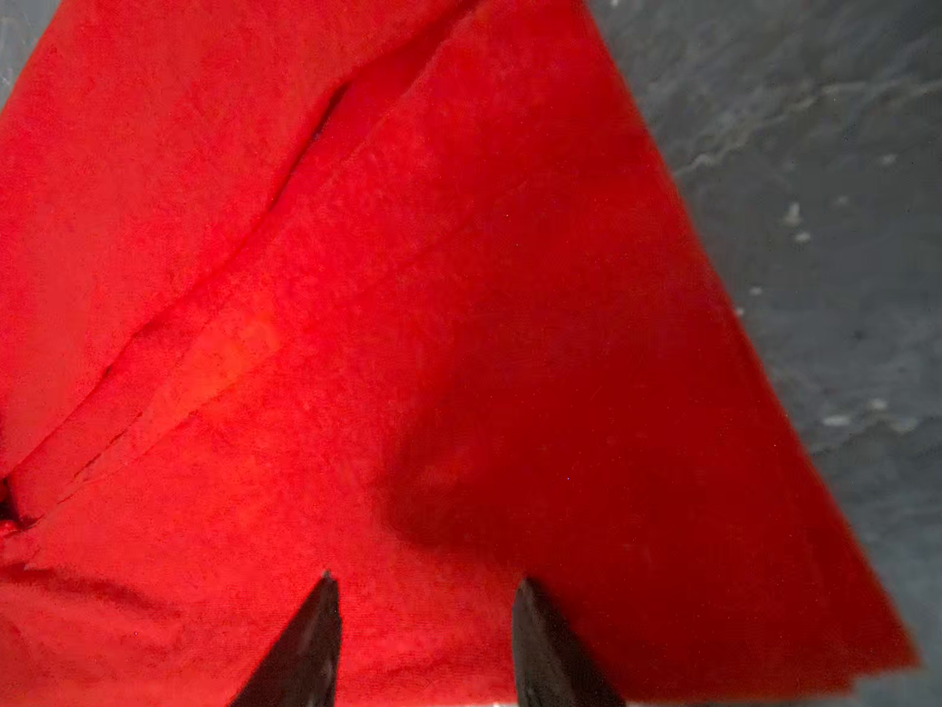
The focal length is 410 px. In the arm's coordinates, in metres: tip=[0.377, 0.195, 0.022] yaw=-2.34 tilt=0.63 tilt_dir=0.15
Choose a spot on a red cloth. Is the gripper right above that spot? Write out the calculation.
Red cloth: pixel (342, 324)
Where the gripper would land: (445, 574)
Error right in the image ≈ -0.029 m
Error up in the image ≈ 0.058 m
Image right, in the arm's axes = (cos(yaw), sin(yaw)) = (cos(-2.34), sin(-2.34)) = (-0.696, -0.718)
Image up, in the arm's axes = (-sin(yaw), cos(yaw)) = (0.718, -0.696)
Move = error right × image right + error up × image up = -0.029 × (-0.696, -0.718) + 0.058 × (0.718, -0.696) = (0.062, -0.020) m
Goal = tip + move = (0.377, 0.195) + (0.062, -0.020) = (0.439, 0.175) m
Distance to move = √(0.062² + (-0.020)²) = 0.065 m
Lined up (within 0.02 m)? 0.065 ≥ 0.02, so no
